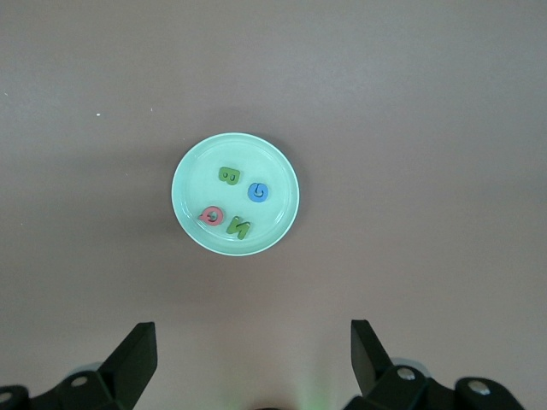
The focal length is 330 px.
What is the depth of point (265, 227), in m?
0.552
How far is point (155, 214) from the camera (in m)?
0.545
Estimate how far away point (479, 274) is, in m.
0.592
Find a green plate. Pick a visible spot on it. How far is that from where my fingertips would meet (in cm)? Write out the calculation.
Where the fingertips would meet: at (253, 326), depth: about 16.4 cm
Green plate: at (234, 192), depth: about 53.5 cm
Forward = object depth - fingertip depth = 53.5 - 16.4 = 37.1 cm
Right of the fingertips: about -5.5 cm
Down from the fingertips: about -8.2 cm
Distance = sqrt(forward^2 + right^2 + down^2) = sqrt(37.1^2 + (-5.5)^2 + (-8.2)^2) = 38.4 cm
